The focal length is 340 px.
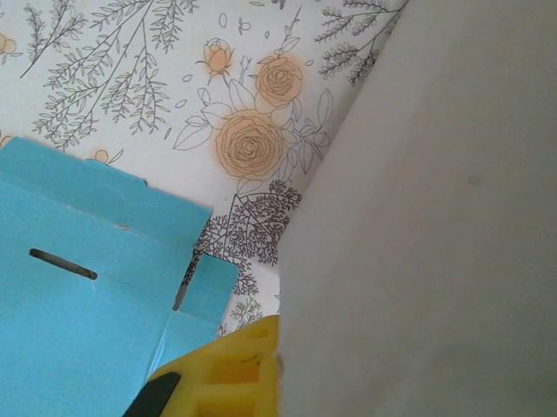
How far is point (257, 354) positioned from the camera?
7.1cm

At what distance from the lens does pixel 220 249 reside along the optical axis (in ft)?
0.652

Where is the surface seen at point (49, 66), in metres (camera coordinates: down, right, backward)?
(-0.086, -0.140, -0.202)

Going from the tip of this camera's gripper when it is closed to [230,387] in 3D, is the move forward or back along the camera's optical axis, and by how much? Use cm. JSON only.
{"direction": "back", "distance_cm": 3.4}

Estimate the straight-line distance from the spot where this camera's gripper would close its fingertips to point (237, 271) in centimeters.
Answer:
10.6

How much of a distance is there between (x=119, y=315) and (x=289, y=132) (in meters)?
0.137

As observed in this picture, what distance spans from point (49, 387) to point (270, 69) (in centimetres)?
21.5

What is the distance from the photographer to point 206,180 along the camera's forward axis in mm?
199

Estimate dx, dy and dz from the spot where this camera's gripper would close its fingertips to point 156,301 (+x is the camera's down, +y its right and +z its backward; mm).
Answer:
(15, -68, -86)

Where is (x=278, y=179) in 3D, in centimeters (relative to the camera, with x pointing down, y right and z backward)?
(-1.7, -0.2, -19.7)

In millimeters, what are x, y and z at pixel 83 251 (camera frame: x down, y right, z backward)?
(23, -106, -181)

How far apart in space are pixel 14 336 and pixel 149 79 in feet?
0.530

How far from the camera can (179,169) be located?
0.654 feet

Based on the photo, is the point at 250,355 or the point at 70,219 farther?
the point at 70,219

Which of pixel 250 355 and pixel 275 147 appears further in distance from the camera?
pixel 275 147

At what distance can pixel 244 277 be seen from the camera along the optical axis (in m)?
0.198

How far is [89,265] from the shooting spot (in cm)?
18.1

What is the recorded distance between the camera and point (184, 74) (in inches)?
7.82

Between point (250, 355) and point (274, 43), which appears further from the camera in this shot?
point (274, 43)

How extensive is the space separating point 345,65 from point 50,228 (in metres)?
0.188

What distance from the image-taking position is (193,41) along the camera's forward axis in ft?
0.651

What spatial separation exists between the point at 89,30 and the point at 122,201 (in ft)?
0.349

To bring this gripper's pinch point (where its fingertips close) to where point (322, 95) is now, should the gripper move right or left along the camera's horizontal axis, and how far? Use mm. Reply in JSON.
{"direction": "right", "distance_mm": 22}

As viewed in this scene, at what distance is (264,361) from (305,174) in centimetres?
13.9

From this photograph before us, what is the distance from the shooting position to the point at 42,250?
0.182 m
